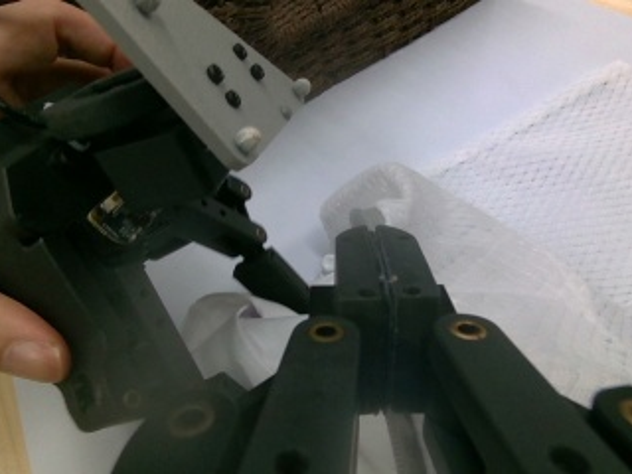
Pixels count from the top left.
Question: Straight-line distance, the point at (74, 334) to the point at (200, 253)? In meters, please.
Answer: Roughly 0.155 meters.

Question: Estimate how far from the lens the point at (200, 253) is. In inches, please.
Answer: The depth is 11.1 inches.

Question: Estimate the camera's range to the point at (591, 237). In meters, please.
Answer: I'd say 0.230 meters.

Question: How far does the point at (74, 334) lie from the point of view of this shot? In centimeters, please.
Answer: Maybe 12.7 centimeters.

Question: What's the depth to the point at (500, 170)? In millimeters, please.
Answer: The camera is 268 millimeters from the point at (500, 170).

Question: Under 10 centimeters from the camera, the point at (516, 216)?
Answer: No.

